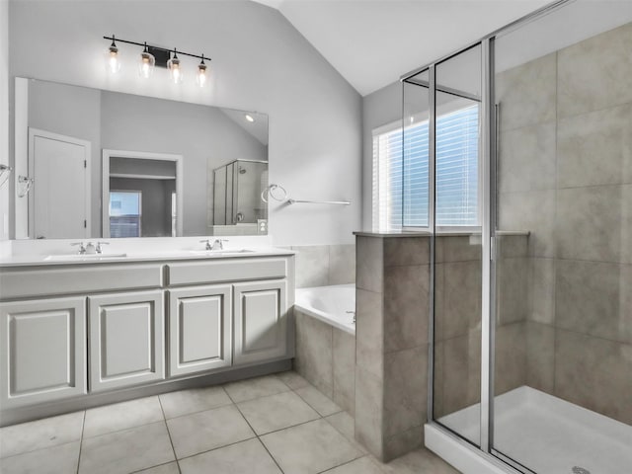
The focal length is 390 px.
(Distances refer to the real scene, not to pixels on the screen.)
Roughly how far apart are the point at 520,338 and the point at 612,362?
300 mm

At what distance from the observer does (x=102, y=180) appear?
265 cm

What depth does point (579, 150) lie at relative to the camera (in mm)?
1412

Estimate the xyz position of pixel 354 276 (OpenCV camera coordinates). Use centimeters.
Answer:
(36, 38, 369)

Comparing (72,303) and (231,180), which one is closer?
(72,303)

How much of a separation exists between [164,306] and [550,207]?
2.07 meters

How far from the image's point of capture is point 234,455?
1.77 metres

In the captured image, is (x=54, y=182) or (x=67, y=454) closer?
(x=67, y=454)

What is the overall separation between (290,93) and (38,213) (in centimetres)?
212

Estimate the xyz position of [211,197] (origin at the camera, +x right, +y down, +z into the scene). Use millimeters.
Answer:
(-809, -303, 3020)

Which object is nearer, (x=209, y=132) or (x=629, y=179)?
(x=629, y=179)

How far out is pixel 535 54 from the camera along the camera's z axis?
57.0 inches

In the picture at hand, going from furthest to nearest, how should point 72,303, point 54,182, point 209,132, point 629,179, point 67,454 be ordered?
point 209,132 → point 54,182 → point 72,303 → point 67,454 → point 629,179

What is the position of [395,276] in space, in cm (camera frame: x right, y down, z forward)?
(35, 18, 173)

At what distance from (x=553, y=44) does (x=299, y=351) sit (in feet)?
7.20

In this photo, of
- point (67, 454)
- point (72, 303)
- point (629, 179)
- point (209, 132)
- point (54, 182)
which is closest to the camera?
point (629, 179)

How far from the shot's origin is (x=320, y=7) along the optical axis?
10.2ft

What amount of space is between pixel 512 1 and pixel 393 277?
6.07ft

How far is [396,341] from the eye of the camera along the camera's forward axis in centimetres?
173

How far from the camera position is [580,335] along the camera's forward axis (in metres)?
1.46

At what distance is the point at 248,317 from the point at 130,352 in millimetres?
721

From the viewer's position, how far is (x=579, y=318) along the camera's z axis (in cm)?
145

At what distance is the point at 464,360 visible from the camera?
167 centimetres
